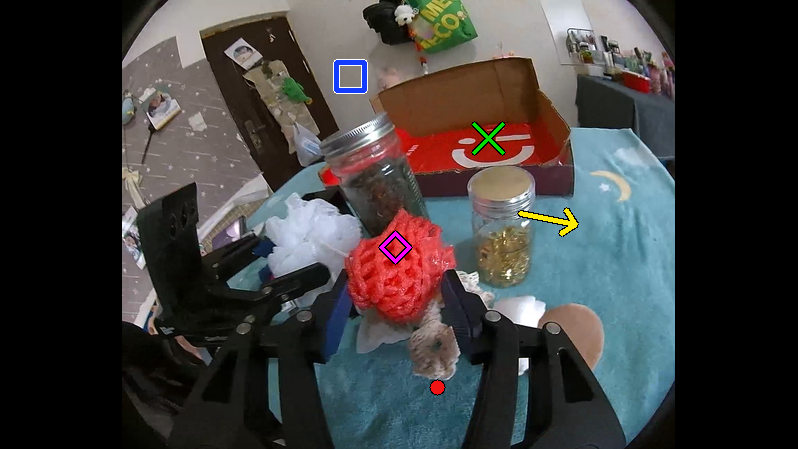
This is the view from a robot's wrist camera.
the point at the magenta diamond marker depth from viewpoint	11.3 centimetres
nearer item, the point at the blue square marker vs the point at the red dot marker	the point at the red dot marker
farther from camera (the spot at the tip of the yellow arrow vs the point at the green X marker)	the point at the green X marker
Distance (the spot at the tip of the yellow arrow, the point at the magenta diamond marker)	16.8 centimetres
